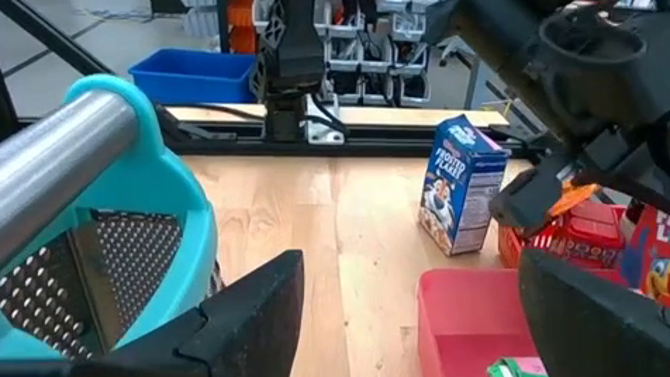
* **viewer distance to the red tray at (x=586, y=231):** 376mm
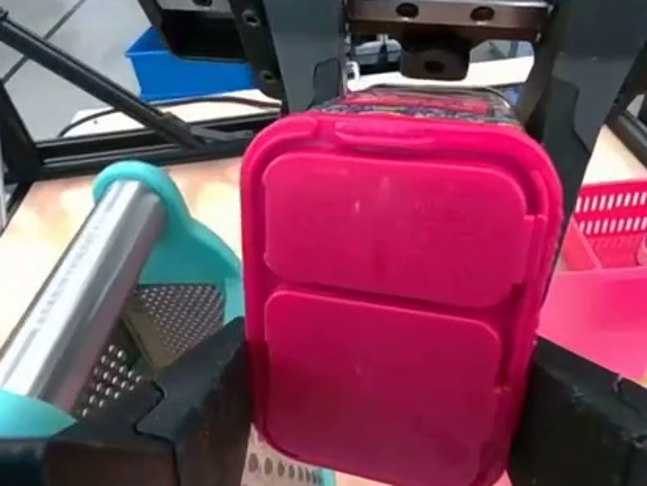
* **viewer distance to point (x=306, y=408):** 90mm
